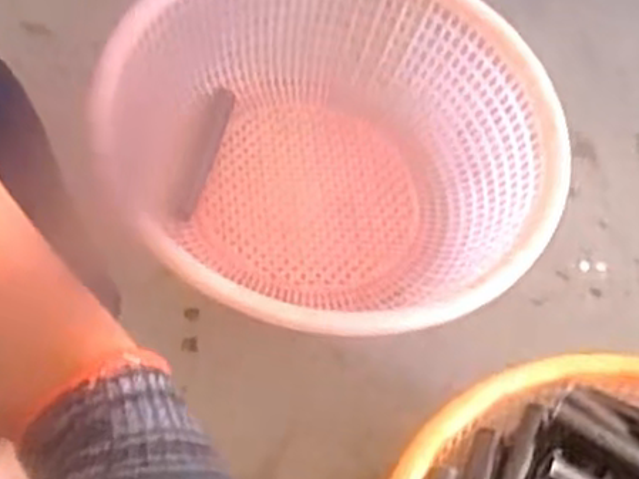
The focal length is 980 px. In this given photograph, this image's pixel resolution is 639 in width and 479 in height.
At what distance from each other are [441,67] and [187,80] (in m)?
0.25

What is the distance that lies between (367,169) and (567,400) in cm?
31.9

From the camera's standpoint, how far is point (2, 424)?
0.30 m

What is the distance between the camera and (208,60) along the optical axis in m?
0.96

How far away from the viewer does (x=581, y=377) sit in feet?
2.55

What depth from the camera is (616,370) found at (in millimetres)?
782

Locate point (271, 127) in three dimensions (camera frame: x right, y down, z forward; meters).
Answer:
(-0.050, -0.111, 0.984)

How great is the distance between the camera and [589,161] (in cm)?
103.2

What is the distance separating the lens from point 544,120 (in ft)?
2.98

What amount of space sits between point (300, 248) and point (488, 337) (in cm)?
19.0

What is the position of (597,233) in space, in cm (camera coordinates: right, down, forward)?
(26.7, -0.3, 99.2)

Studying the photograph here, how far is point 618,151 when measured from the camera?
104.2 centimetres

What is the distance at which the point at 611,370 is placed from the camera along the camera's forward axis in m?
0.78

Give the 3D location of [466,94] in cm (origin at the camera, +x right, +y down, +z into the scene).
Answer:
(13.8, -13.8, 97.5)

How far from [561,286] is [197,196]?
0.35 m

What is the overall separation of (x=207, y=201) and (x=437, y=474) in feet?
1.16

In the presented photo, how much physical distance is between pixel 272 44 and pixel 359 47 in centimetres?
8.5

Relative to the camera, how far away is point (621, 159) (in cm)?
103.9
